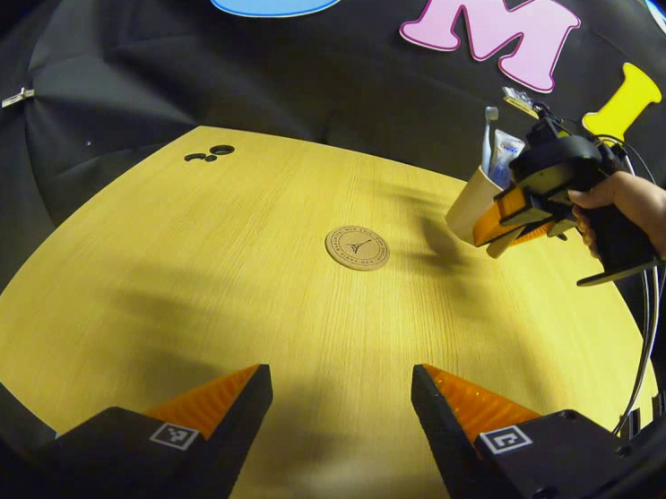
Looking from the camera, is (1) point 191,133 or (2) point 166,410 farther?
(1) point 191,133

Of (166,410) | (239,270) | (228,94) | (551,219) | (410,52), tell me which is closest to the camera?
(166,410)

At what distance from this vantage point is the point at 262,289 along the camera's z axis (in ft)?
1.006

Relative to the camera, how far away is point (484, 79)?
0.427 meters

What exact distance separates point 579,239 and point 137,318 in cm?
96.7

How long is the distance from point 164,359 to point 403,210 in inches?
17.66

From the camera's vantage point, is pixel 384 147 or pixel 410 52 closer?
pixel 410 52

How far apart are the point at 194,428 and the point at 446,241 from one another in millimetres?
457

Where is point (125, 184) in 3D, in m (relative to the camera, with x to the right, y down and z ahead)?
(-0.366, -0.127, 0.398)

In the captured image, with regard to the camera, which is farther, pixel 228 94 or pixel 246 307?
pixel 228 94

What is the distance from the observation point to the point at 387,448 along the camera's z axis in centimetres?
18.9

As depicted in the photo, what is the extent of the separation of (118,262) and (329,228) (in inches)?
11.68

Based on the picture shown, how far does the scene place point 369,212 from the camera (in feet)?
1.550

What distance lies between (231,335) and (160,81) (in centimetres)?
65.7

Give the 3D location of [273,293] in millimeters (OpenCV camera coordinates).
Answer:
(-65, 55, 306)

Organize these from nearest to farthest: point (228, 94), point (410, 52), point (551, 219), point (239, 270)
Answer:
point (551, 219) < point (239, 270) < point (410, 52) < point (228, 94)

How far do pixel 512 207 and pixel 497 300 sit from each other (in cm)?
18.4

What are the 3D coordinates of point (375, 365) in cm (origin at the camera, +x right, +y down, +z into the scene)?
(4.0, 13.0, 25.9)

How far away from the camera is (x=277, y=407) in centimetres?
20.9

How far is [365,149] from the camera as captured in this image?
64.9 cm

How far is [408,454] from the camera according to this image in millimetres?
184

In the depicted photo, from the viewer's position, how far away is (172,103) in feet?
1.754

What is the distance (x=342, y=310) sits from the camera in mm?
308
